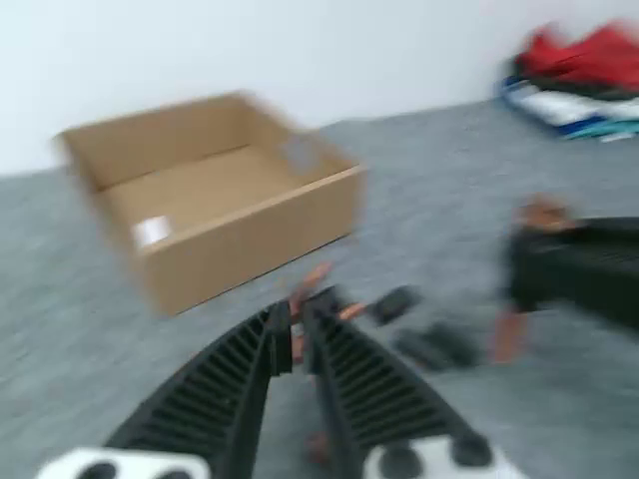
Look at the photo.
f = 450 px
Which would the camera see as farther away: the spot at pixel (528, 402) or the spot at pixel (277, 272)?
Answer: the spot at pixel (277, 272)
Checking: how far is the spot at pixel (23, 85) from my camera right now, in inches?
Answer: approx. 15.7 in
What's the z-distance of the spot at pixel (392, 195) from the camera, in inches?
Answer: approx. 18.0 in
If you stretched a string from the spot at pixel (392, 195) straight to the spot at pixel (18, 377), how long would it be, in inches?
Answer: approx. 13.5 in
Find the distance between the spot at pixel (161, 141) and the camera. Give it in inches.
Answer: approx. 17.2 in
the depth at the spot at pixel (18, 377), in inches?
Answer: approx. 10.9 in
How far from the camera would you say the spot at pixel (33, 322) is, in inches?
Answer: approx. 12.2 in
